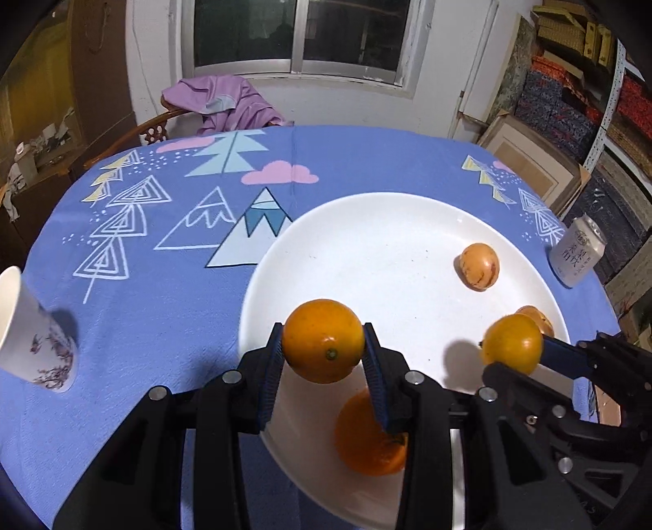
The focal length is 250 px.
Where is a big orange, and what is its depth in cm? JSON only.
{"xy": [322, 339], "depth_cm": 9.5}
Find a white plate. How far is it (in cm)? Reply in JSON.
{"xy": [381, 255], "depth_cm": 20.1}
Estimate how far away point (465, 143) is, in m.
0.439
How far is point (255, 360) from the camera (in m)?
0.091
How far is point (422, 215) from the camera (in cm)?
21.5
